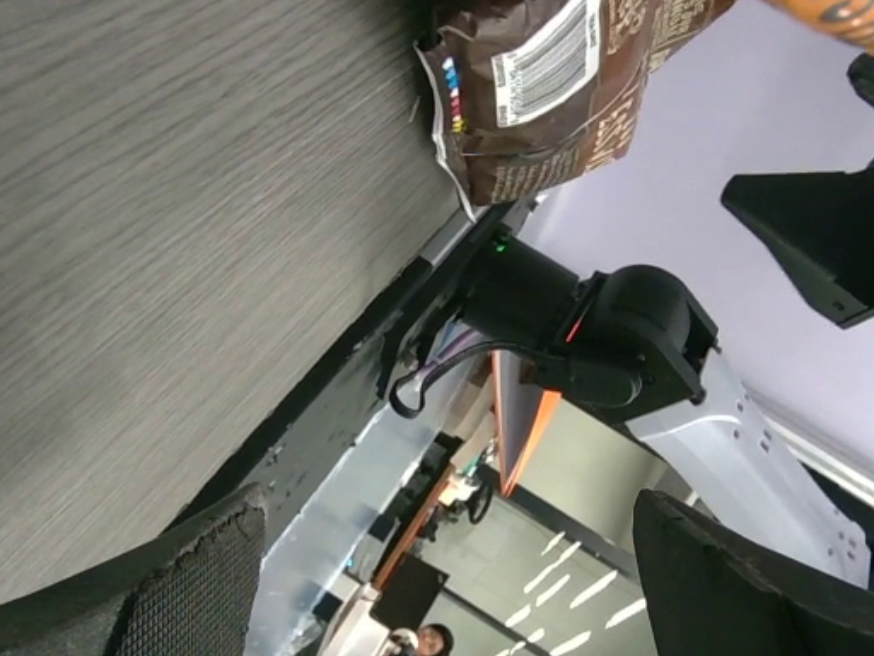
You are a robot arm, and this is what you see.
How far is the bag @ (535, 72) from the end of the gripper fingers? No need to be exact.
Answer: 12 cm.
